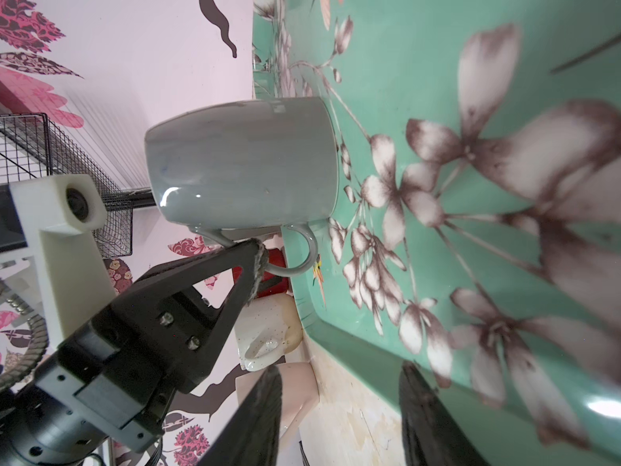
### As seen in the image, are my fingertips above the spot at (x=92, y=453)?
yes

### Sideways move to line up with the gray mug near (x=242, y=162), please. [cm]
left: 5.5 centimeters

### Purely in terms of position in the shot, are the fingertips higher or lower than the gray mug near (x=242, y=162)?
lower

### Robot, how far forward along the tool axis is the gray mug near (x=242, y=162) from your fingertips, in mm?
85 millimeters

